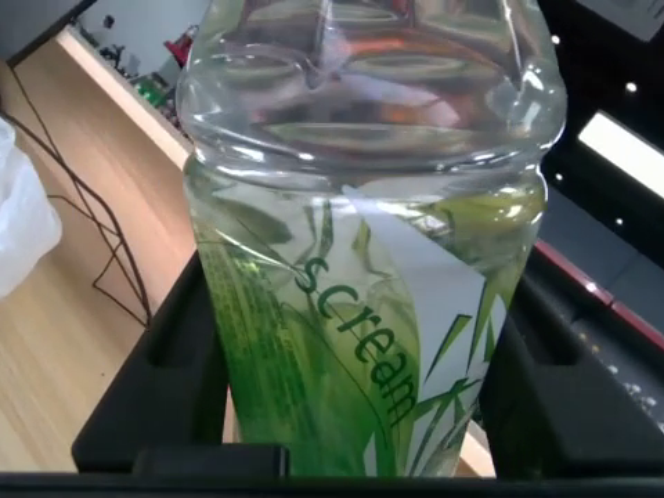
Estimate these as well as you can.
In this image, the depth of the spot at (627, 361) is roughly 2134mm.
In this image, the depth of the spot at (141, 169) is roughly 616mm.
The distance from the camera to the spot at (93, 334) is 419mm.
